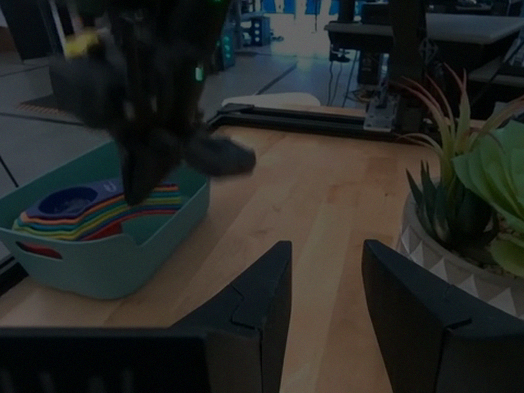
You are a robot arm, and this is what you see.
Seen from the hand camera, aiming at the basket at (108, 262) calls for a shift down.
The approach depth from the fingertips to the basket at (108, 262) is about 0.156 metres.
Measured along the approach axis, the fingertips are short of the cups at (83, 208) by 0.195 metres.
